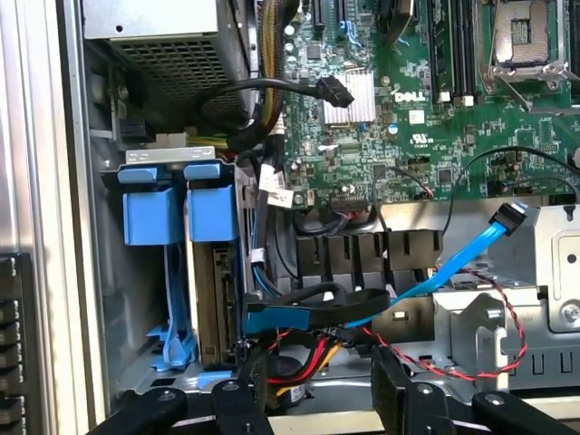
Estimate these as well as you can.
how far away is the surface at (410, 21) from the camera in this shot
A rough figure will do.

approximately 30 centimeters

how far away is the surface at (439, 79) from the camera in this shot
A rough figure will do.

approximately 30 centimeters

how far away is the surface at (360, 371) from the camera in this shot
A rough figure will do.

approximately 23 centimeters

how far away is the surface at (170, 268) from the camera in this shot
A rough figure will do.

approximately 20 centimeters

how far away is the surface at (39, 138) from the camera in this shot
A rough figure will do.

approximately 33 centimeters

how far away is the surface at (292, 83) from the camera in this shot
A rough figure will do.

approximately 22 centimeters

